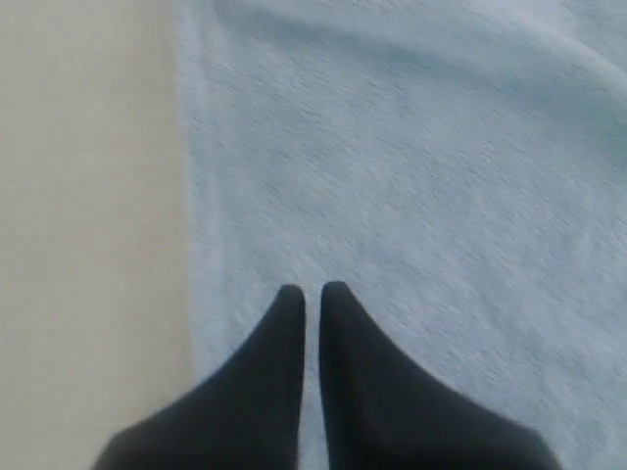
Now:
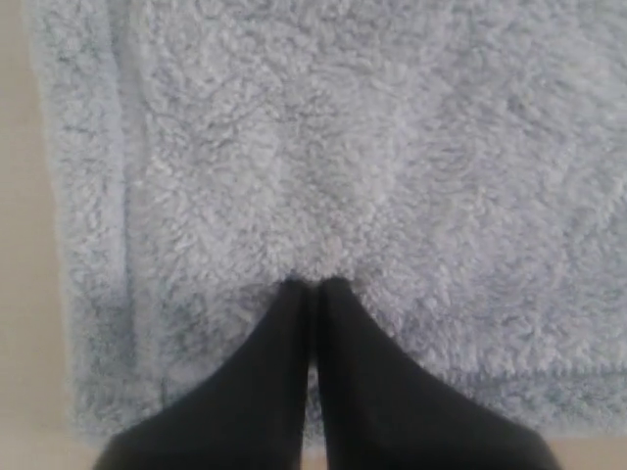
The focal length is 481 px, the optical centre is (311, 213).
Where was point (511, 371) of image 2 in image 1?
out of view
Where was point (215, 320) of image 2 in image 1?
out of view
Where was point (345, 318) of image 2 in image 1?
on the gripper
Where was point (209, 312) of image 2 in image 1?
out of view
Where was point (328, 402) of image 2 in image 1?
on the gripper
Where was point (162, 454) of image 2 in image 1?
on the gripper
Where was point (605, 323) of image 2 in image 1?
out of view
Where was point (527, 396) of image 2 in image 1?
out of view
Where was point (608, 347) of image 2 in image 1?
out of view
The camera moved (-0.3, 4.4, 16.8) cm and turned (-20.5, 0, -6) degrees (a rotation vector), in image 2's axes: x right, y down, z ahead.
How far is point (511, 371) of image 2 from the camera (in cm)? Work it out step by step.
Match in image 1: out of view, so can't triangulate
Depth ≈ 12.5 cm
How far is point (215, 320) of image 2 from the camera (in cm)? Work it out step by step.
Match in image 1: out of view, so can't triangulate
Depth ≈ 12.3 cm
